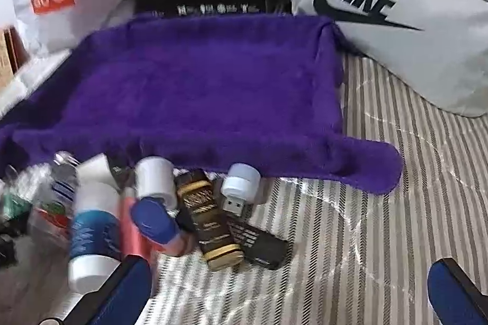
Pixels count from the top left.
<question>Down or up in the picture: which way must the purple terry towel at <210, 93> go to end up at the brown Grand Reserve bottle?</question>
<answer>down</answer>
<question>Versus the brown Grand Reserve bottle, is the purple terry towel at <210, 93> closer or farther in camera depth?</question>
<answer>farther</answer>
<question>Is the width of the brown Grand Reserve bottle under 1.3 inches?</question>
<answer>yep</answer>
